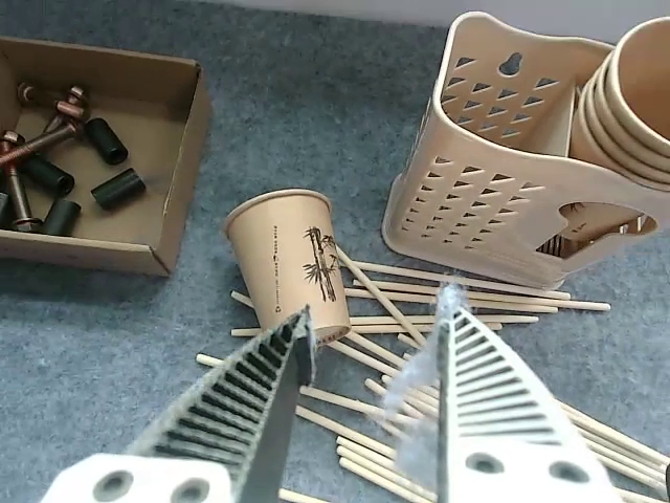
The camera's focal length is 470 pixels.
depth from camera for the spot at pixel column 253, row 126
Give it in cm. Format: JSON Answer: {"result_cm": 39.3}
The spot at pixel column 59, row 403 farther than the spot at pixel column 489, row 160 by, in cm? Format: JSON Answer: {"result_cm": 8.3}
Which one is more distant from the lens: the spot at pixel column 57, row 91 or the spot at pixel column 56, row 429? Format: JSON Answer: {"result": "spot at pixel column 57, row 91"}
